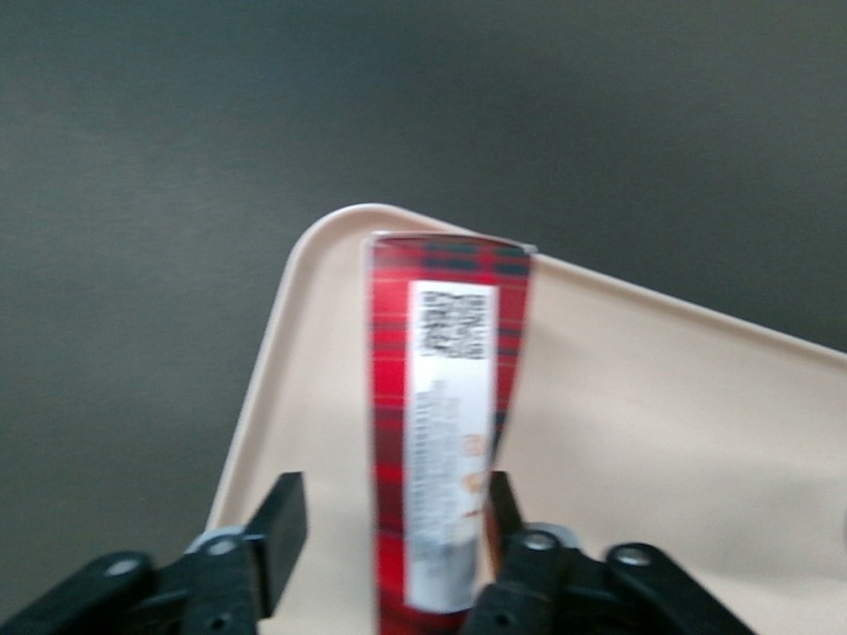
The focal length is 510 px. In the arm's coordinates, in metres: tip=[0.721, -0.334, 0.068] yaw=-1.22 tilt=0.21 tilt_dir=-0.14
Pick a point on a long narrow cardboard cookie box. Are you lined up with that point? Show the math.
Long narrow cardboard cookie box: at (444, 437)
Where the gripper would land: (389, 488)
Error right in the picture ≈ 0.012 m
Error up in the picture ≈ 0.025 m
Picture right, in the arm's axes = (cos(yaw), sin(yaw)) = (cos(-1.22), sin(-1.22)) = (0.344, -0.939)
Picture up, in the arm's axes = (-sin(yaw), cos(yaw)) = (0.939, 0.344)
Move = error right × picture right + error up × picture up = 0.012 × (0.344, -0.939) + 0.025 × (0.939, 0.344) = (0.028, -0.003) m
New position = tip + move = (0.721, -0.334) + (0.028, -0.003) = (0.749, -0.337) m
Distance to move = √(0.028² + (-0.003)²) = 0.028 m
Lined up (within 0.02 m)? 0.028 ≥ 0.02, so no
